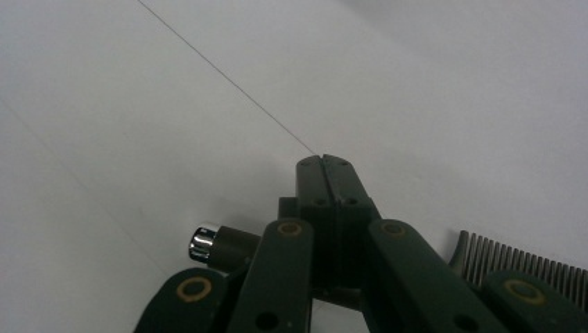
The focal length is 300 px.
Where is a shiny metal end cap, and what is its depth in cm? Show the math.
Pixel: (204, 235)
Edge pixels: (196, 260), (208, 225)
Size in the image = √((208 - 196)² + (260 - 225)²) = 37 px
Real size ≈ 1.6 cm
Distance from the camera = focal length × real size / size in the image = 300 × 1.6 / 37 = 13.0 cm
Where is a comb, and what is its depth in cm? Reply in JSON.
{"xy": [483, 257], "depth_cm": 13.2}
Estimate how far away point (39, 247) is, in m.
0.155
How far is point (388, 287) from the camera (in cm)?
6.0
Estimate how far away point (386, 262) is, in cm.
6.1
